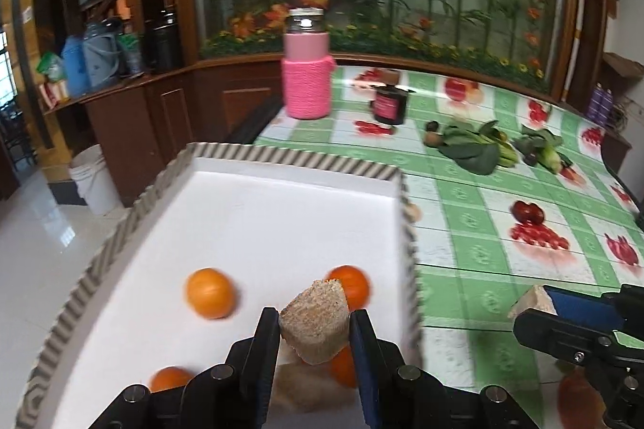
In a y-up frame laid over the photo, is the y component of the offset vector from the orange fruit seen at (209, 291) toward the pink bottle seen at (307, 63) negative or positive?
positive

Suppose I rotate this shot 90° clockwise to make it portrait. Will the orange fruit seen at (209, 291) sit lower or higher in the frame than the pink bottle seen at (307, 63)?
higher

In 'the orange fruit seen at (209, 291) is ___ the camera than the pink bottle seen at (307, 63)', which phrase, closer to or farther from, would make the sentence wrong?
farther from

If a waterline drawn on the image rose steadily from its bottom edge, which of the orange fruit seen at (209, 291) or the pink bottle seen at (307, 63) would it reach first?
the orange fruit

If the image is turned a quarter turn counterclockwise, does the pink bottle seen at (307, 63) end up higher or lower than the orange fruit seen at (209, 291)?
higher

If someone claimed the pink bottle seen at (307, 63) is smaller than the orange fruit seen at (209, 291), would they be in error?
yes

